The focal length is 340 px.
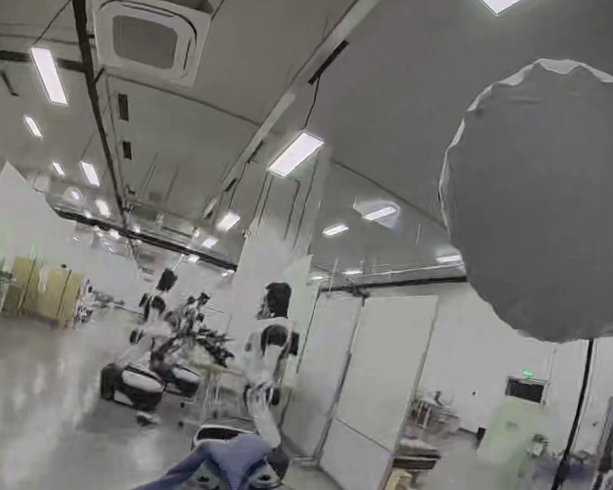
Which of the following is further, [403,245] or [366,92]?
[403,245]

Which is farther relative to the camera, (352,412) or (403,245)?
(403,245)

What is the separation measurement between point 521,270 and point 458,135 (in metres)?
0.501

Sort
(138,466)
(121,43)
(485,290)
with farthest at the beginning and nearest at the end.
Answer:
(121,43)
(138,466)
(485,290)

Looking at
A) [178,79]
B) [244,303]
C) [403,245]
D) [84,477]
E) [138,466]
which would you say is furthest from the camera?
[403,245]

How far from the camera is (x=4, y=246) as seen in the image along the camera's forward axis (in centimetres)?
503.8

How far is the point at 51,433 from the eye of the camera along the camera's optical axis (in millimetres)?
1727

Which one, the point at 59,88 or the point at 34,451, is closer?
the point at 34,451

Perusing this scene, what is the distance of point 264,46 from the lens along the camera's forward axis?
4310mm

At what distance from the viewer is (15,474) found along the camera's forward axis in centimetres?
105.9

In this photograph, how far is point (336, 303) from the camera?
149.58 inches

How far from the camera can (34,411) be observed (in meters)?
1.926

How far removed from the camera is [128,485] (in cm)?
151.6

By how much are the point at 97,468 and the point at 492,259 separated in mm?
2502

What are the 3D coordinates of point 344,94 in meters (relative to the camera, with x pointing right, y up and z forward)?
(0.679, 2.417, 5.117)

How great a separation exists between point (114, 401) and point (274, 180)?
4.769 metres

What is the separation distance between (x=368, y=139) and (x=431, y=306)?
13.843ft

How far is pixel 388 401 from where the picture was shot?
243.4cm

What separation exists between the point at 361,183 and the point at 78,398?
6.486 m

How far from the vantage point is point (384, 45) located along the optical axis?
13.403ft

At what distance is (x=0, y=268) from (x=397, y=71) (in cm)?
808.7

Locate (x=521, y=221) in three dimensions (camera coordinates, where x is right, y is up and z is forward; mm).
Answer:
(666, 105, 928)

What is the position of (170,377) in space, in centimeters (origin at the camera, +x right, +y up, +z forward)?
(-175.9, -169.5, 385.1)
